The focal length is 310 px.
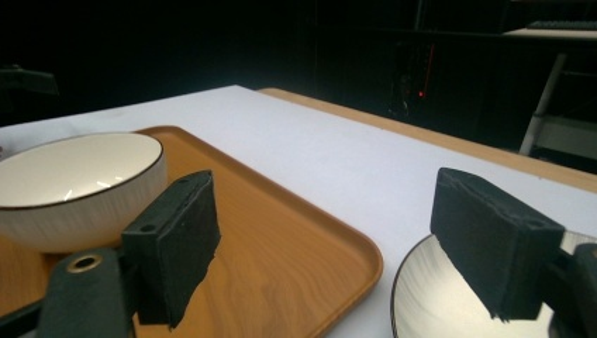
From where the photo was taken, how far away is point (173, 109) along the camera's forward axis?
1.811 ft

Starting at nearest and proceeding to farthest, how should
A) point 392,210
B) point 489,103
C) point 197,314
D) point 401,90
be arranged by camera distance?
point 197,314, point 392,210, point 489,103, point 401,90

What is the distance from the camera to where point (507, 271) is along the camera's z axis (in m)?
0.07

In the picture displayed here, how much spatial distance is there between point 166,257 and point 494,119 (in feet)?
6.17

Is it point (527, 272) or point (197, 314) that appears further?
point (197, 314)

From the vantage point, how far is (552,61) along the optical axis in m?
1.39

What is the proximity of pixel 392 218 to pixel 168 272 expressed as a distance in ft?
0.76

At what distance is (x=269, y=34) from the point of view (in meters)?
1.31

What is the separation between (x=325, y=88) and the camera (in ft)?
5.29

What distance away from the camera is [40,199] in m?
0.23

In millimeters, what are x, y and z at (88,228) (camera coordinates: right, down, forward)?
(-130, 37, 187)

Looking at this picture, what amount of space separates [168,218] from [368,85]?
1.61 m

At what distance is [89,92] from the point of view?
87.3 centimetres

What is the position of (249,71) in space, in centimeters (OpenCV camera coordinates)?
(-20.2, -41.0, 128.5)

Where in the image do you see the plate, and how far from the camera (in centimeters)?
[451, 310], 17.7 centimeters

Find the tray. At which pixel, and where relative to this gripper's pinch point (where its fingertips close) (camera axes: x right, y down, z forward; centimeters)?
(296,247), offset (-1.0, 5.3, 11.9)

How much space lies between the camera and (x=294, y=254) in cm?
22.5

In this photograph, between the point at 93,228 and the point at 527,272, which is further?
the point at 93,228

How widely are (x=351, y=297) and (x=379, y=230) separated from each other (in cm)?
7.8
